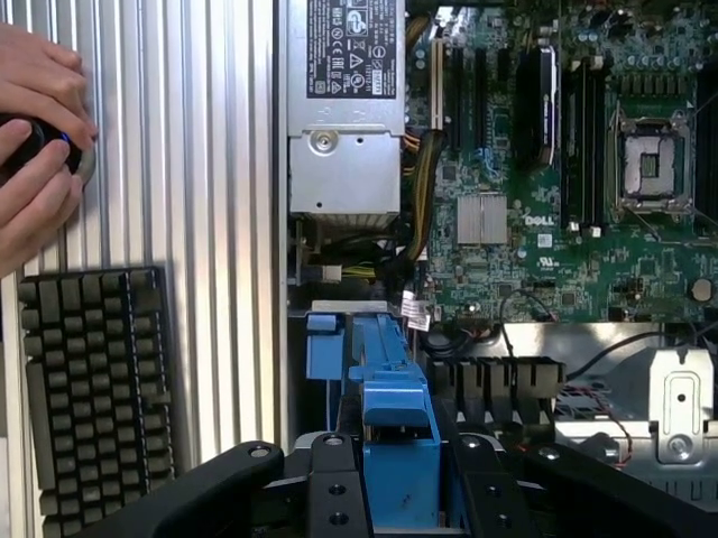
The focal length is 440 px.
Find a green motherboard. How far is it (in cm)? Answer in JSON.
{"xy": [609, 240], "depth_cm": 40.2}
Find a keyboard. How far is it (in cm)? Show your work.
Location: (95, 325)
Edge pixels: (31, 408), (169, 394)
Size in the image = sqrt((169 - 31)^2 + (408 - 394)^2) = 139 px
True size ≈ 12.0 cm
Distance from the camera = focal length * true size / size in the image = 440 * 12.0 / 139 = 38.0 cm
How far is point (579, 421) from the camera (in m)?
0.327
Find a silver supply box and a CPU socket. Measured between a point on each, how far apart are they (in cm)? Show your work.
Silver supply box: pixel (344, 77), depth ≈ 24.8 cm
CPU socket: pixel (652, 148), depth ≈ 39.7 cm
Offset across the image ≈ 27.5 cm
Depth offset = 39.7 - 24.8 = 14.9 cm
Total distance = sqrt(offset across the image^2 + depth offset^2) = sqrt(27.5^2 + 14.9^2) = 31.3 cm
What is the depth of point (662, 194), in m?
0.398
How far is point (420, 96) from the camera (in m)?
0.394
